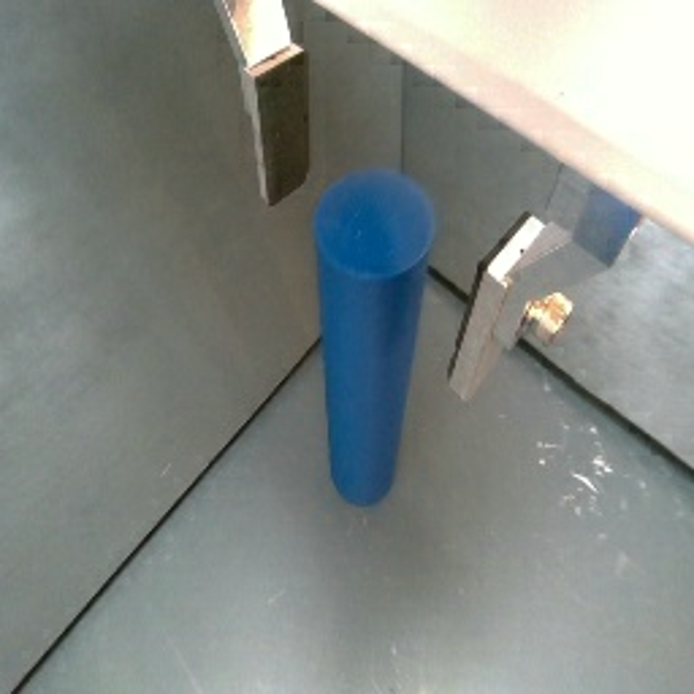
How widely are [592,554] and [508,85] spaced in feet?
0.778

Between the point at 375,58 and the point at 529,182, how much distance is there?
0.133m

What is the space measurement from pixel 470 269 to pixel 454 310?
25 millimetres

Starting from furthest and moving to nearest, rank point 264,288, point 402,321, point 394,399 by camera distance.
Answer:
point 264,288
point 394,399
point 402,321

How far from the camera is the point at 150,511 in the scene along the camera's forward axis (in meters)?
0.241

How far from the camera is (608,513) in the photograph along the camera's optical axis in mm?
248

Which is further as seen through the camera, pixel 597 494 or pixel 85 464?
pixel 597 494

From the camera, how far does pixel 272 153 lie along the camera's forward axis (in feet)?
0.434

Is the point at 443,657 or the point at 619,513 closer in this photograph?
the point at 443,657

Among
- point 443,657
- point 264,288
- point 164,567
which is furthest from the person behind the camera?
point 264,288

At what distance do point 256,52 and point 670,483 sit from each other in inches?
11.43

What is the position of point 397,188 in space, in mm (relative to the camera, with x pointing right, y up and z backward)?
(21, 43, -150)

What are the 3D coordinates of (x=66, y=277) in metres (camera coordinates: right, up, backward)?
(-0.139, 0.028, -0.215)

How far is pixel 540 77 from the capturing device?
6.6cm

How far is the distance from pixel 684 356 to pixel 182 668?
0.312 meters

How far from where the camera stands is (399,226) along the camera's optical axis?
0.141 metres

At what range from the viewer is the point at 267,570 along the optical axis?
0.783ft

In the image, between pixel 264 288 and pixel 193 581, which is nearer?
pixel 193 581

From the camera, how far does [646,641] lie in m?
0.218

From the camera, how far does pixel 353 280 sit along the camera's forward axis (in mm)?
134

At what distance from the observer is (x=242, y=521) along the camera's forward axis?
0.251 metres

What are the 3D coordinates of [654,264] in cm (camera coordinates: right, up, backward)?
(19.1, 3.9, -25.5)

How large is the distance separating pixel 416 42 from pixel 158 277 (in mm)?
200
